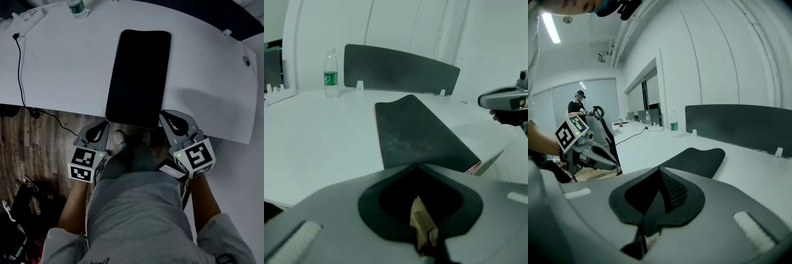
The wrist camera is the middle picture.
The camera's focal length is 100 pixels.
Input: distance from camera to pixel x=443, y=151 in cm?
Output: 21.6 centimeters
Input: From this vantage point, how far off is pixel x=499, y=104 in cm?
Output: 11.6 centimeters
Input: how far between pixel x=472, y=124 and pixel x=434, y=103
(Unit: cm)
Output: 25.3 centimeters
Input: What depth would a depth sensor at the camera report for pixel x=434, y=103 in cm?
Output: 56.3 centimeters
